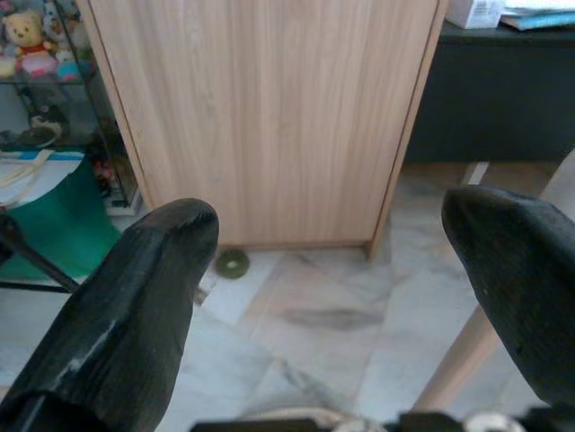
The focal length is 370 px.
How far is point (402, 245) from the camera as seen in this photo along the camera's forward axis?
105.5 cm

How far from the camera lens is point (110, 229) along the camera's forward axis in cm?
102.7

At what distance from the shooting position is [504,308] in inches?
3.02

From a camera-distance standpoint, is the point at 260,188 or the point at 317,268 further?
the point at 317,268

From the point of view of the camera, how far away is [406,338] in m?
0.850

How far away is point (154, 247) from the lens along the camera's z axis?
0.067m

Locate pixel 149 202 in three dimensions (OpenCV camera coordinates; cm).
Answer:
(-31.7, -2.7, 82.3)

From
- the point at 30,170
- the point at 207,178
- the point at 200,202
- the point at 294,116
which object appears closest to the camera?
the point at 200,202

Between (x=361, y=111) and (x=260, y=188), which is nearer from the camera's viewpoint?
(x=361, y=111)

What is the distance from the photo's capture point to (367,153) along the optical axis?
0.778 metres

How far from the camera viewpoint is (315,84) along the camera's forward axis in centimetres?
66.6

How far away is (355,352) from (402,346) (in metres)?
0.112

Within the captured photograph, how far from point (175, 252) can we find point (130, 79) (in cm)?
66.4

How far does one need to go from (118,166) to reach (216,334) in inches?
21.85

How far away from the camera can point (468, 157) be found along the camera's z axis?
990mm

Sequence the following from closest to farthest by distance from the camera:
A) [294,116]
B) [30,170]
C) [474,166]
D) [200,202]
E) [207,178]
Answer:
[200,202] < [294,116] < [207,178] < [30,170] < [474,166]

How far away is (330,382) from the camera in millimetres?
779

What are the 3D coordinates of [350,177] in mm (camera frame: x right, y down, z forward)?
(142, -84, 819)

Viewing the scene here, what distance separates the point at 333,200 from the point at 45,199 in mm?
658

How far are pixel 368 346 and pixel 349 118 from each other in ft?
1.685

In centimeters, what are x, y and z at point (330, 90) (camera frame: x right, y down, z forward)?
(7.9, -23.3, 67.6)

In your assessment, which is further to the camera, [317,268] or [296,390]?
[317,268]

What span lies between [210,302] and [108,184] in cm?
46.8
